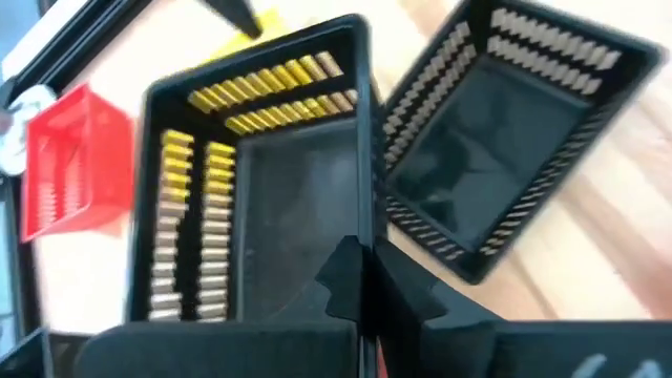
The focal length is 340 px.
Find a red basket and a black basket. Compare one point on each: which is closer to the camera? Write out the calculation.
Red basket: pixel (78, 182), depth ≈ 42.2 cm
Black basket: pixel (519, 84), depth ≈ 24.0 cm
Compare the depths: 24.0 < 42.2
Closer: black basket
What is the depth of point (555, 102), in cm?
22.7
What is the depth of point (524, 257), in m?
0.220
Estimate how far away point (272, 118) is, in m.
0.163
